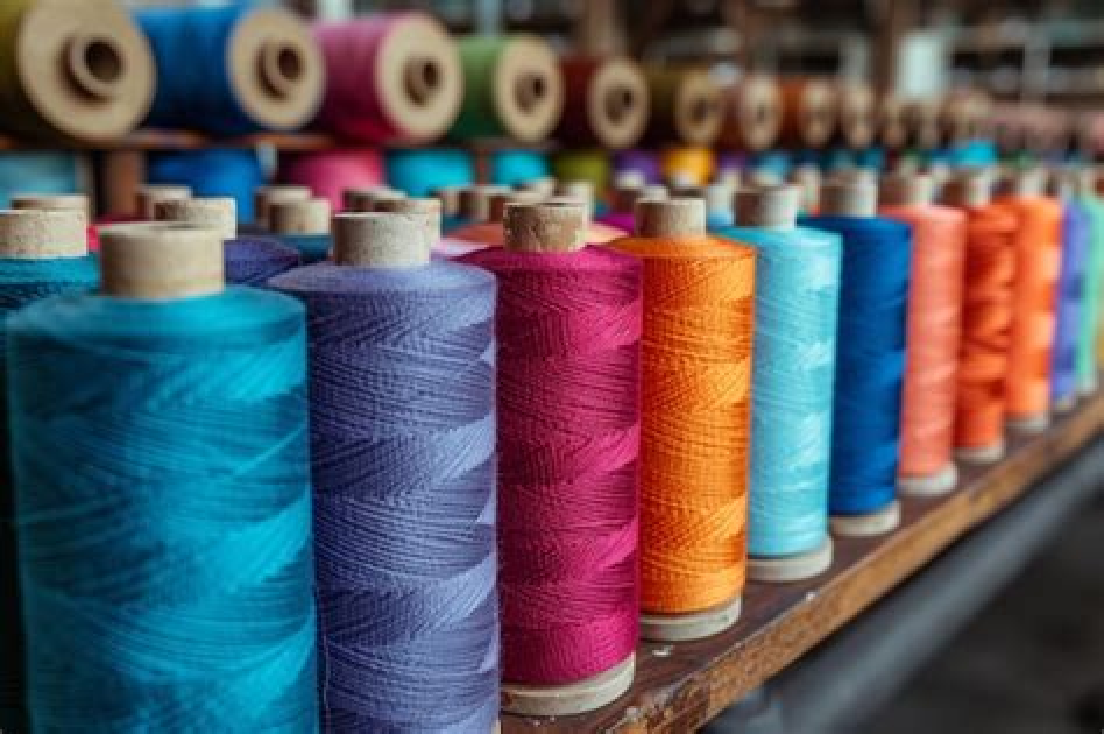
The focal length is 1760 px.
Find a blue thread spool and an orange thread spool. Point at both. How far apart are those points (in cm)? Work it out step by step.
Blue thread spool: at (790, 387), depth ~ 63.0 cm
Orange thread spool: at (695, 408), depth ~ 57.8 cm
Difference across the image ~ 3.9 cm
Depth difference = 63.0 - 57.8 = 5.2 cm
Straight-line distance = sqrt(difference across the image**2 + depth difference**2) = sqrt(3.9**2 + 5.2**2) = 6.5 cm
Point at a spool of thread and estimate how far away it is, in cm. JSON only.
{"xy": [567, 460], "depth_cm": 53.0}
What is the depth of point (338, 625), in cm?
49.8
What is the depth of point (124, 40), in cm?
92.2
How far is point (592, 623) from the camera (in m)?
0.545
